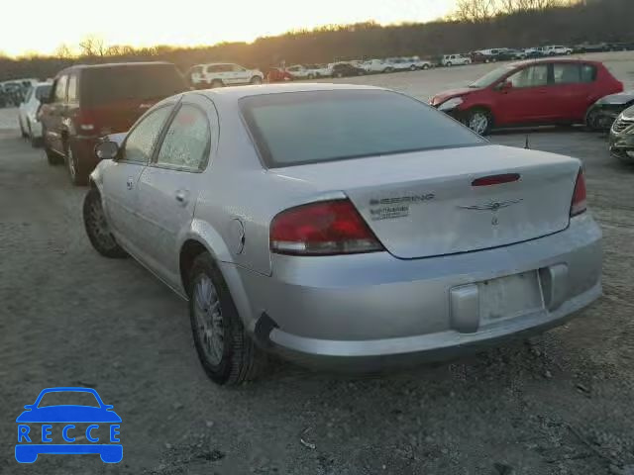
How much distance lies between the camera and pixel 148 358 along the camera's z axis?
382 centimetres

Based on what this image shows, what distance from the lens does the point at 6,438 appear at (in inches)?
119

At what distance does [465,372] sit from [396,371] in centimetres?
90

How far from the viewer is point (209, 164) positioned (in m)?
3.46

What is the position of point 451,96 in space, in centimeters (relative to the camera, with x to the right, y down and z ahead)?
(292, -307, 1423)

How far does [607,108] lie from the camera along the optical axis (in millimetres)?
13320

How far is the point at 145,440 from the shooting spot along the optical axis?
2.96m

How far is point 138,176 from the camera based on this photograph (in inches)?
176

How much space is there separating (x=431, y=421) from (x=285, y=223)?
1164 millimetres

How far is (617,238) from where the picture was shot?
19.0 feet

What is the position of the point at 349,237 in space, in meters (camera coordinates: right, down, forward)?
(0.13, 0.00, 2.62)

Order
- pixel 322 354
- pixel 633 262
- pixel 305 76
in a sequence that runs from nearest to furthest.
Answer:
pixel 322 354, pixel 633 262, pixel 305 76

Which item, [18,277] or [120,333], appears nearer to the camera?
[120,333]

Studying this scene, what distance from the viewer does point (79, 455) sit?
2875mm

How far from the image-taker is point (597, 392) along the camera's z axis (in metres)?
3.19

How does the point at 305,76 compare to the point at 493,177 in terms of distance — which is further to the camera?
the point at 305,76

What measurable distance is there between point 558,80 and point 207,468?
13.5 metres

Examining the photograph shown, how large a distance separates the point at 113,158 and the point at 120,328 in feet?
5.03

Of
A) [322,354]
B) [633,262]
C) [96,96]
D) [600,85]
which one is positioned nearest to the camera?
[322,354]

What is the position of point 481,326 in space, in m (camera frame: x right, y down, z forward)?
(0.68, 0.37, 2.71)

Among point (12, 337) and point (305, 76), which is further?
point (305, 76)

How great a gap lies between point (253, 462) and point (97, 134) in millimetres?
7876

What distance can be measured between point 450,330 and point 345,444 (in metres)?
0.70
